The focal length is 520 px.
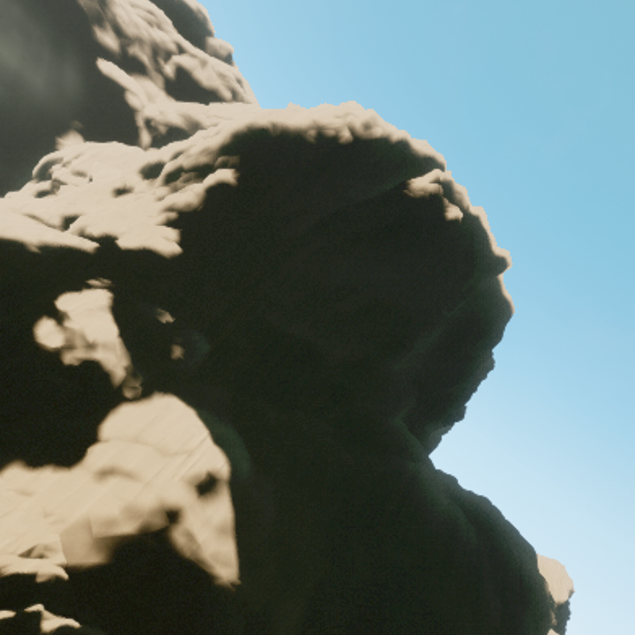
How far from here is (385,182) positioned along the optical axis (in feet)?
120

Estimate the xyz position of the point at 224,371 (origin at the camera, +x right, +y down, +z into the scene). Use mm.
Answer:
(-5786, 3396, 34185)

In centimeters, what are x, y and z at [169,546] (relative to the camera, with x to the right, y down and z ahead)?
(-647, 1019, 2408)

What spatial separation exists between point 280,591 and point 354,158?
88.5 ft

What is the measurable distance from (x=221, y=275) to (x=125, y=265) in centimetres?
606

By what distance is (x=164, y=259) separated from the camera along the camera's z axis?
3101 cm

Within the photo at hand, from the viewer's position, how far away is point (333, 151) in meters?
34.6

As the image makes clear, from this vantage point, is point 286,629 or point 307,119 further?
point 307,119

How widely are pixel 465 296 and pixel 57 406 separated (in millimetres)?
31097

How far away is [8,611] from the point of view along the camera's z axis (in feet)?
65.7

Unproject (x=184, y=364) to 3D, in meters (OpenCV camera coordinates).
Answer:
(-7.41, 2.63, 30.47)

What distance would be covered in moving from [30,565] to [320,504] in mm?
17429

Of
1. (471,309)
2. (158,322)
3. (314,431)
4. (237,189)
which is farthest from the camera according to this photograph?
(471,309)

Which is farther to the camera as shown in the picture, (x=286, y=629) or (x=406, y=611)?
(x=406, y=611)

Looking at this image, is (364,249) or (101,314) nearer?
(101,314)

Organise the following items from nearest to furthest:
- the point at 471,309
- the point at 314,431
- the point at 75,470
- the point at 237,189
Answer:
the point at 75,470
the point at 237,189
the point at 314,431
the point at 471,309

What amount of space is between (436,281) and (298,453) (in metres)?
15.5

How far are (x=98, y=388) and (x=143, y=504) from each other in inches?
246

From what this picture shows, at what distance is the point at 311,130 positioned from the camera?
34.6 metres

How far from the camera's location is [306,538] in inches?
1251

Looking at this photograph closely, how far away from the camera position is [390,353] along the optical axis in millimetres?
38298

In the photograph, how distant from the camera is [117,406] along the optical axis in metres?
26.6

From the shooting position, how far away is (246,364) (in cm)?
3595
